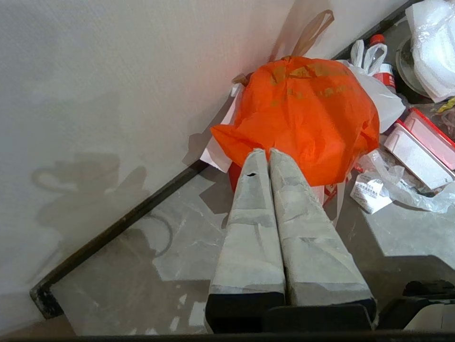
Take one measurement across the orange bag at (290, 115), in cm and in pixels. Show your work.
True size ≈ 19.4 cm
Opposite edges: (251, 76), (347, 172)
Size in the image = √((347 - 251)² + (172 - 76)²) = 136 px
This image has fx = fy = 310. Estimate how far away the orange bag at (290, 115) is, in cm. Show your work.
Depth = focal length · true size / size in the image = 310 · 19.4 / 136 = 44.2 cm
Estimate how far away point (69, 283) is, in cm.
66.2
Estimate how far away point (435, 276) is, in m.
0.653
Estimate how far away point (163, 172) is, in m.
0.603
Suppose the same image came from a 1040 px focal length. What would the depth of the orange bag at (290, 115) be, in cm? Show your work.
Depth = focal length · true size / size in the image = 1040 · 19.4 / 136 = 148.4 cm
